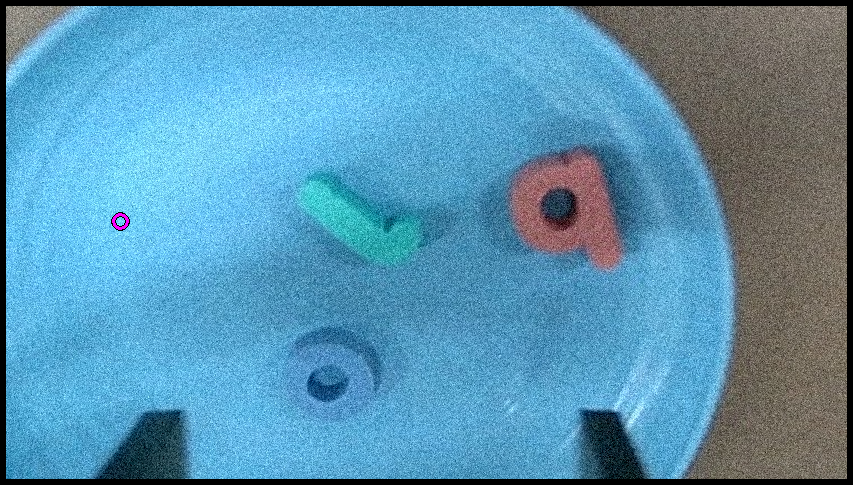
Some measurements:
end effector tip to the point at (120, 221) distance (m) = 0.10
